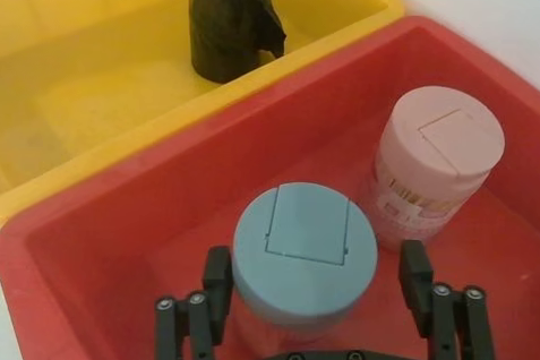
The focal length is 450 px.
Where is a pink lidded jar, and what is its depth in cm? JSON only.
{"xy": [437, 162], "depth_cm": 17.8}
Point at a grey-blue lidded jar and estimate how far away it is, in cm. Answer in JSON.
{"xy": [302, 258], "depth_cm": 15.3}
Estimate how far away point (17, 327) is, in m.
0.139
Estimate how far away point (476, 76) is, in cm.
23.7
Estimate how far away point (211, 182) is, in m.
0.213
